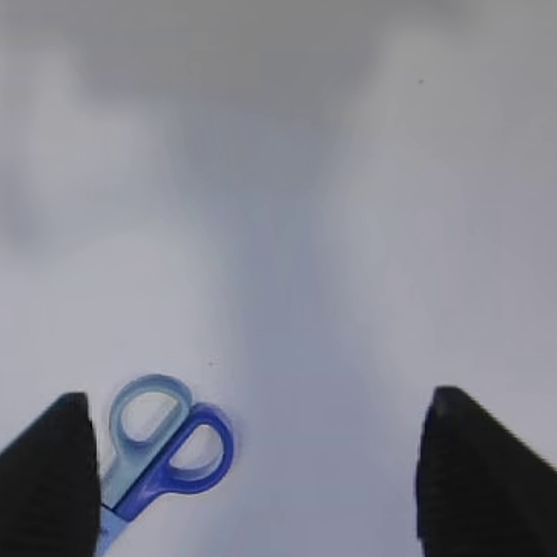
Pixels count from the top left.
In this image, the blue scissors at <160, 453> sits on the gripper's left.
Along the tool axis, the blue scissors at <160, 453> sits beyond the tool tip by 143 mm.
